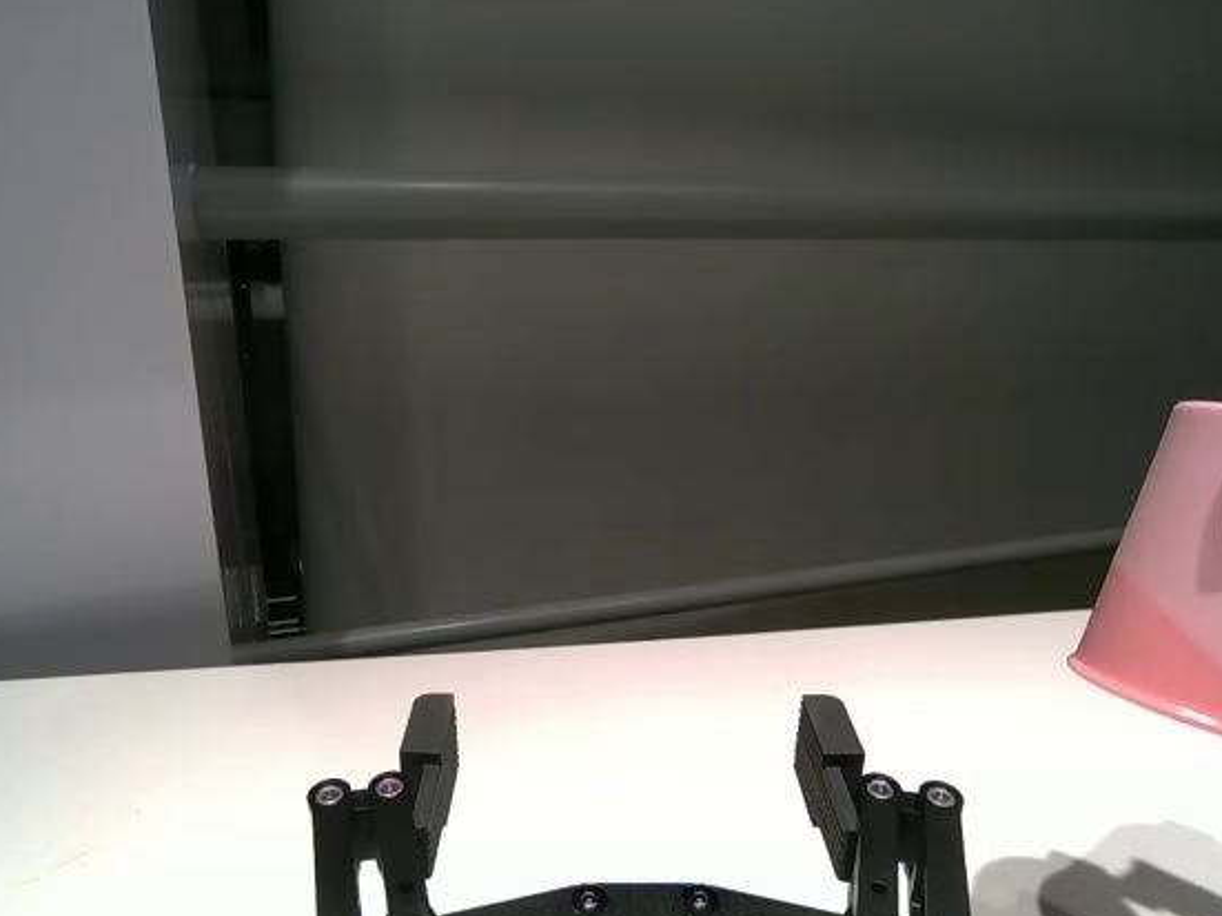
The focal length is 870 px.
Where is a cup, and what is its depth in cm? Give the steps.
Location: (1212, 586)
Opposite edges: (1184, 402), (1184, 721)
Size in the image = 721 − 402 = 319 px
Actual size ≈ 8.5 cm
Depth = focal length × actual size ÷ size in the image = 870 × 8.5 ÷ 319 = 23.2 cm
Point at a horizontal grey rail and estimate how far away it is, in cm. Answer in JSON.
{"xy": [724, 202], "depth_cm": 66.4}
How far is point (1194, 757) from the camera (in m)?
0.40
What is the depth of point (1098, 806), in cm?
36.3
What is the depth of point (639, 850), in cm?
33.3
